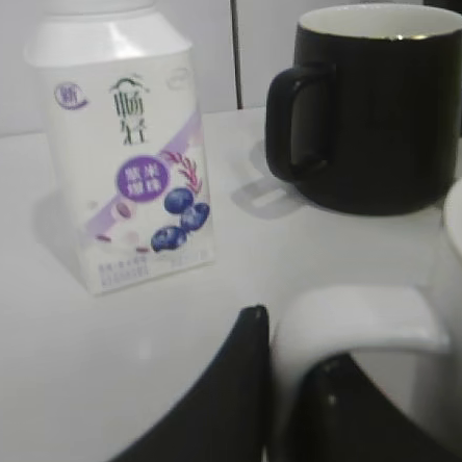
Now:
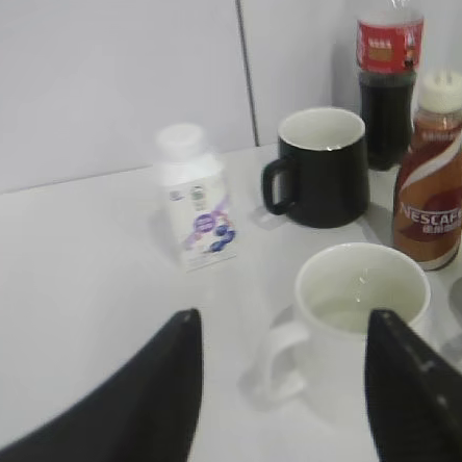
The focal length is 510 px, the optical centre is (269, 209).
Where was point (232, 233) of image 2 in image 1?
[204, 210]
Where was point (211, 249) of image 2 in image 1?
[156, 243]
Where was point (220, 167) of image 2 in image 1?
[184, 44]
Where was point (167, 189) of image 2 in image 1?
[52, 78]
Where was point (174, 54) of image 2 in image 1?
out of view
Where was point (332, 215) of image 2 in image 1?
[397, 189]
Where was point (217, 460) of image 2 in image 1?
out of view
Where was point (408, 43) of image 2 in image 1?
out of view
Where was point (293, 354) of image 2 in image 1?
out of view
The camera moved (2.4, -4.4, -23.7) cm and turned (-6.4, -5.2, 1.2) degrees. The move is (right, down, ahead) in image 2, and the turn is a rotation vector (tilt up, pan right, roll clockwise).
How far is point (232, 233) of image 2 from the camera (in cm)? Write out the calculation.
Match in image 1: (204, 210)
Lens distortion: small
With the camera's turn undone = (204, 210) rotated by (6.4, 5.2, -1.2) degrees = (250, 154)
Shift in y = 154 - 233 = -79 px
Pixels from centre = 154 - 209 = -55 px
Depth = (focal length × move down - pixels from centre × move ahead) / shift = (510 × (-4.4) - (-55) × (-23.7)) / (-79) = (-2244 - 1303.5) / (-79) = -3547.5 / (-79) = 44.9 cm
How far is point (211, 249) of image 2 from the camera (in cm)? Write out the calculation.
Match in image 1: (156, 243)
Lens distortion: small
With the camera's turn undone = (156, 243) rotated by (6.4, 5.2, -1.2) degrees = (204, 188)
Shift in y = 188 - 249 = -61 px
Pixels from centre = 188 - 209 = -21 px
Depth = (focal length × move down - pixels from centre × move ahead) / shift = (510 × (-4.4) - (-21) × (-23.7)) / (-61) = (-2244 - 497.7) / (-61) = -2741.7 / (-61) = 44.9 cm
